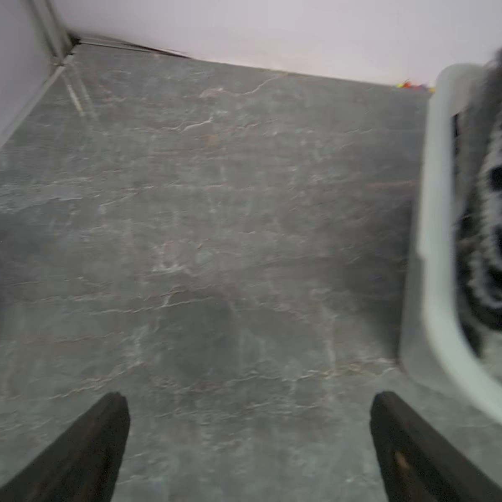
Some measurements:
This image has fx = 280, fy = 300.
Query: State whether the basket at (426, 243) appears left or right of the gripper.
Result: Right.
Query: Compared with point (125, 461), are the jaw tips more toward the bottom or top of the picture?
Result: Top.
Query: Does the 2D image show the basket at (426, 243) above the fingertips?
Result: Yes.
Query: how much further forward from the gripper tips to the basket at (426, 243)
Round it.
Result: ~7 cm.
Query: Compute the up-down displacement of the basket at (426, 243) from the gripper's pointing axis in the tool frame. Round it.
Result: Up by 2 cm.
